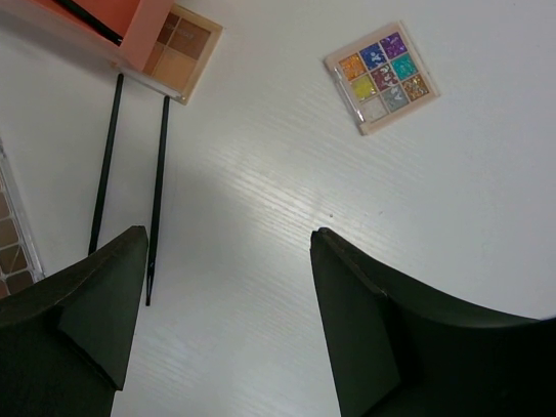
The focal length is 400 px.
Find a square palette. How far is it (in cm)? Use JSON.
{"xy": [382, 78], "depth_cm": 32.5}
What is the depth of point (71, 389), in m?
0.08
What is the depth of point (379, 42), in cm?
32.7
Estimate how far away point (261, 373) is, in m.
0.32
